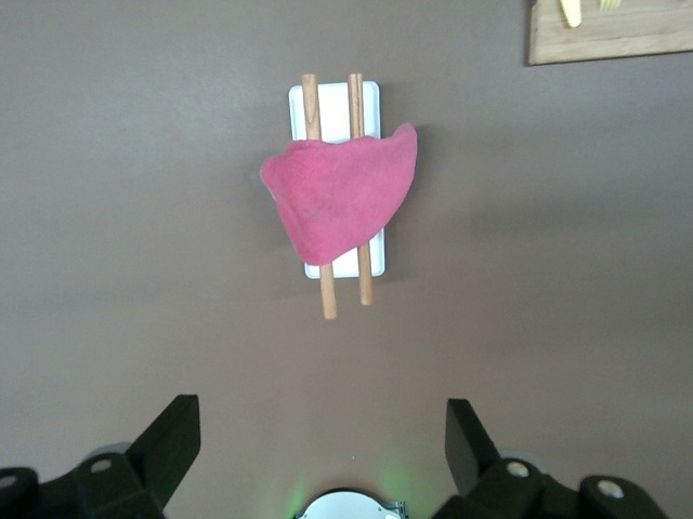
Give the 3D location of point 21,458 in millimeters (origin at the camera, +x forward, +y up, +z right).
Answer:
(666, -312, -525)

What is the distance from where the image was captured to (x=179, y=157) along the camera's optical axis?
1.699 ft

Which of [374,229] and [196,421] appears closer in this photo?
[196,421]

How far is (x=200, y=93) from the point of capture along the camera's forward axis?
49.4 cm

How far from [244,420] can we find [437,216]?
1.384ft

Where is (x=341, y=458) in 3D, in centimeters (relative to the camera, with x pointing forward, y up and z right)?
(66.7, -31.1, -1.3)

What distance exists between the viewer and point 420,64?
48.3cm

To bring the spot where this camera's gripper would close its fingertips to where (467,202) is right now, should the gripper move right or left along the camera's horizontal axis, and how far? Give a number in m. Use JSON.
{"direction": "right", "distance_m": 0.160}

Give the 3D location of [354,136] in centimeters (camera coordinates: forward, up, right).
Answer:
(41.3, 12.6, 0.5)

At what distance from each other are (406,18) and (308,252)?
288 mm

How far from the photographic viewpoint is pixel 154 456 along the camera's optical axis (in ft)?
0.383

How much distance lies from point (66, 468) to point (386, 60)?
0.781 m

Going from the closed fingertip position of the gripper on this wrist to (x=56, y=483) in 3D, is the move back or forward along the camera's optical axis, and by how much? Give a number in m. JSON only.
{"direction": "back", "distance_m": 0.059}

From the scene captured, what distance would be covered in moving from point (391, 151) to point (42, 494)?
363 millimetres

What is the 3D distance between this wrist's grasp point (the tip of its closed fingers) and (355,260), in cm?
37.0

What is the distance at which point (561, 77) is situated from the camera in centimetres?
48.6

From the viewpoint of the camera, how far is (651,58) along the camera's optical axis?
1.574 feet

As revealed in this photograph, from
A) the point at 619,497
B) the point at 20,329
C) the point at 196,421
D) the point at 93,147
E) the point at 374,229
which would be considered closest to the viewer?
the point at 619,497

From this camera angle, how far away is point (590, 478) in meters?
0.101

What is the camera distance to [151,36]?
0.474 meters

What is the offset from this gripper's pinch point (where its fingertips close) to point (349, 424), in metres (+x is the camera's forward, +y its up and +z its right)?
(0.481, -0.185, 0.009)

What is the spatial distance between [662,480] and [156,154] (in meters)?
0.905

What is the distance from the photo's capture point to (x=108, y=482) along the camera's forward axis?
0.322 feet

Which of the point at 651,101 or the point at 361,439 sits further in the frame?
the point at 361,439

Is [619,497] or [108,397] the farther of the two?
[108,397]

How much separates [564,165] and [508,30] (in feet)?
0.570

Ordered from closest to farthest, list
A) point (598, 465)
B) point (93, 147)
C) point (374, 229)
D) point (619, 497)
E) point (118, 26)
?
point (619, 497), point (374, 229), point (118, 26), point (93, 147), point (598, 465)
